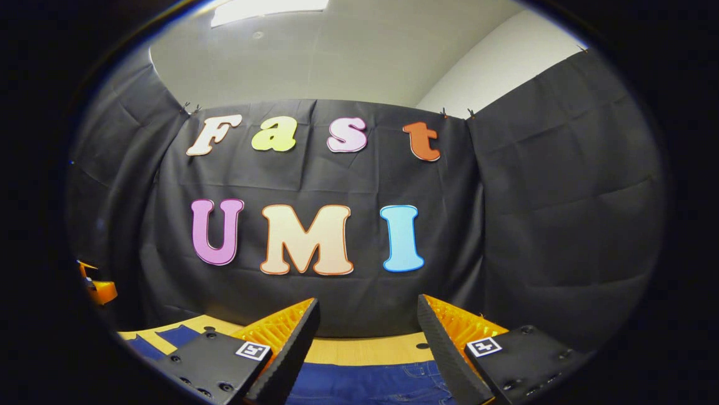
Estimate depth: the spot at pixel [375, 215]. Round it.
0.74 m

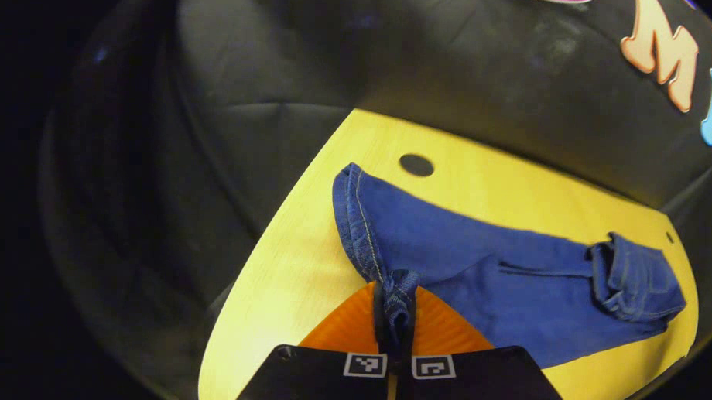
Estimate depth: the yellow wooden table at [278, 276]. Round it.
0.22 m

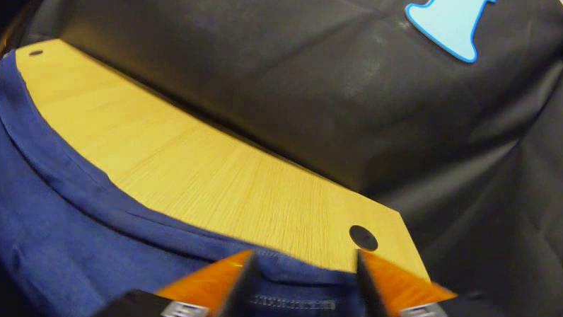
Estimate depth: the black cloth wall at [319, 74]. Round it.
0.29 m

